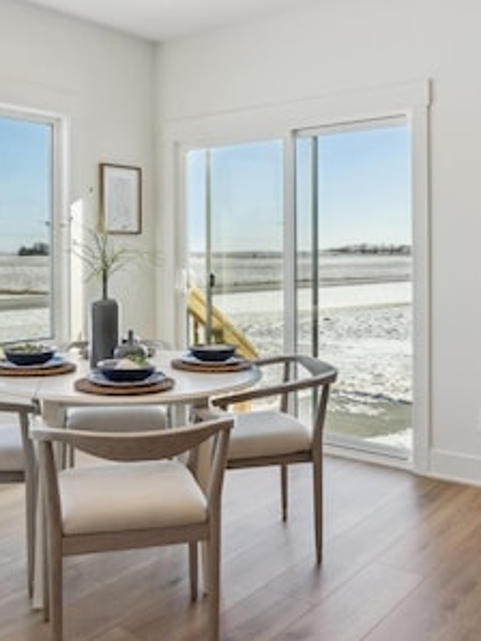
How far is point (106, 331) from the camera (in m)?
2.650
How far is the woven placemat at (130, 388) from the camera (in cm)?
218.8
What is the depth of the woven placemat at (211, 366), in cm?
264.3
